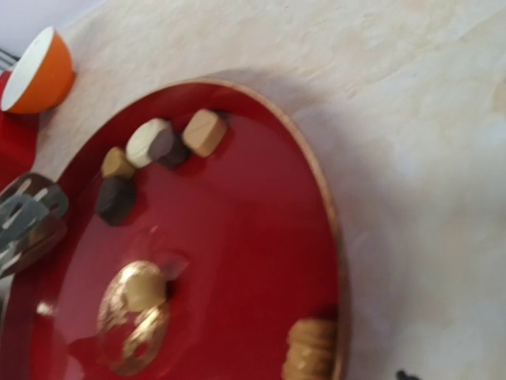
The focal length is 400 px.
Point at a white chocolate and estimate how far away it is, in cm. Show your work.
Position in the image: (139, 142)
Opposite edges: (133, 165), (156, 119)
Apparent size = √((156 − 133)² + (165 − 119)²) = 51 px
Physical size ≈ 3.7 cm
Depth = focal length × physical size / apparent size = 400 × 3.7 / 51 = 29.0 cm
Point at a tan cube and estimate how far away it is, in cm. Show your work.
Position in the image: (204, 132)
Opposite edges: (193, 150), (216, 114)
Apparent size = √((216 − 193)² + (150 − 114)²) = 43 px
Physical size ≈ 2.6 cm
Depth = focal length × physical size / apparent size = 400 × 2.6 / 43 = 24.2 cm
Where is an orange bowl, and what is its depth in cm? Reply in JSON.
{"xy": [41, 81], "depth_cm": 41.5}
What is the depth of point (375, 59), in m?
0.201
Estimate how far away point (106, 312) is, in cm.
25.3
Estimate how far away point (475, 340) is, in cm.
12.8
